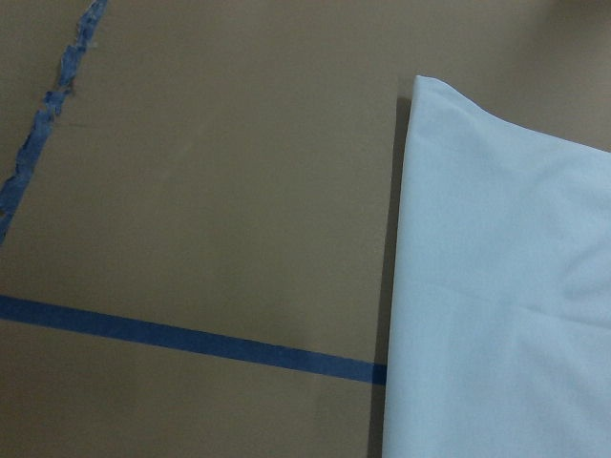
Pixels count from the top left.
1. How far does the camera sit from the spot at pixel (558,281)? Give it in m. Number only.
0.271
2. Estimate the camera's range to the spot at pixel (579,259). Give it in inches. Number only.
11.1
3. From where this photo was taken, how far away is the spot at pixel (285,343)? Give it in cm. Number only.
22.1
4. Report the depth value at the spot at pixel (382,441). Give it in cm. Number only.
21.5
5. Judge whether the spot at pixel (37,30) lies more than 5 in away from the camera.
Yes
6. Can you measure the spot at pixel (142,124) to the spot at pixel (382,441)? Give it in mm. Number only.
206
